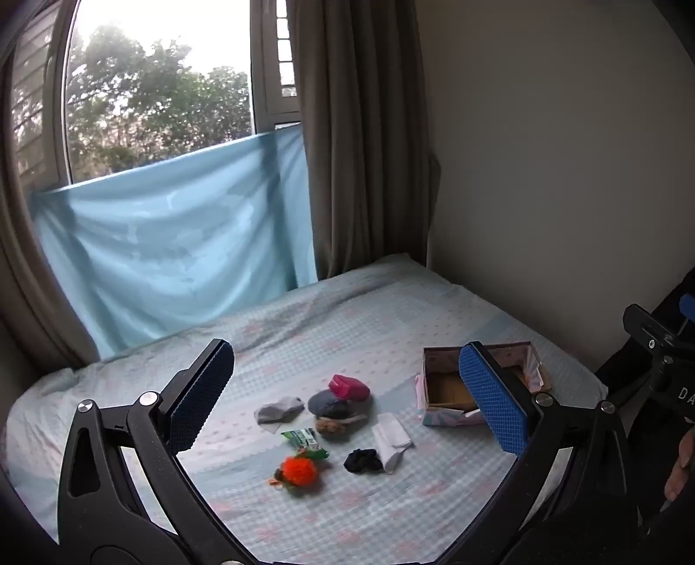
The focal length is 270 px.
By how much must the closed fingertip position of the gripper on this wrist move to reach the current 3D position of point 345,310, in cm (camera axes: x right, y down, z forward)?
(-1.1, 12.1, 80.9)

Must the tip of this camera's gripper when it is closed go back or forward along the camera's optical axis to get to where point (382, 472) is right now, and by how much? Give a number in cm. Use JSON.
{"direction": "forward", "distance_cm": 32.2}

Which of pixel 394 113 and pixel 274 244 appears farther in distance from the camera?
pixel 274 244

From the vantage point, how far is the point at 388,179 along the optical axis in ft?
3.804

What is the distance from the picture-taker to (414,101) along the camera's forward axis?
3.269 ft

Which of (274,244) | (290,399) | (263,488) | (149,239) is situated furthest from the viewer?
(274,244)

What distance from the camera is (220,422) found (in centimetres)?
56.1

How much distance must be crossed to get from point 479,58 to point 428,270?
934 millimetres

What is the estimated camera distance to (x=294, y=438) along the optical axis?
1.633ft

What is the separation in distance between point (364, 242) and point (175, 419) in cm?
115.0

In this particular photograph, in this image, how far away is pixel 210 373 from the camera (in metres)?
0.089

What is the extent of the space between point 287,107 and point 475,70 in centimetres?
78.6

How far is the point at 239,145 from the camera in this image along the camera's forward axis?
36.83 inches

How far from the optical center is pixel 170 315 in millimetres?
1014

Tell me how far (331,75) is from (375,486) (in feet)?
3.951

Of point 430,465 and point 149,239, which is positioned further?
point 149,239

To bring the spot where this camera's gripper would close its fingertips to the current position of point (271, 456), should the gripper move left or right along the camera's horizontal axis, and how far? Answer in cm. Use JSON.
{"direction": "left", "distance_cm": 17.8}

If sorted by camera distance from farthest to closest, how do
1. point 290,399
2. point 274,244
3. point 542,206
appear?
1. point 274,244
2. point 542,206
3. point 290,399

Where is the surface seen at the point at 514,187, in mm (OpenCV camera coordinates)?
(605, -287, 807)

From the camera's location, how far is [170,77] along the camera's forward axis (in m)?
0.673

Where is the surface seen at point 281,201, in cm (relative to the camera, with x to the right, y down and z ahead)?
(-29.2, -28.3, 112.4)

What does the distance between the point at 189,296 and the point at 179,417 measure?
3.868 feet

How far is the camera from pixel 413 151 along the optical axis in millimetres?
1118

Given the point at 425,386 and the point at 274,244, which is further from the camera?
the point at 274,244

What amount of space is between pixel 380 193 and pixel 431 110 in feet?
1.503

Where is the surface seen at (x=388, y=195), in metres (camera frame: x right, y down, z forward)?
(0.186, -0.328, 1.196)

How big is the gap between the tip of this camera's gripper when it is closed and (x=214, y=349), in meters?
0.064
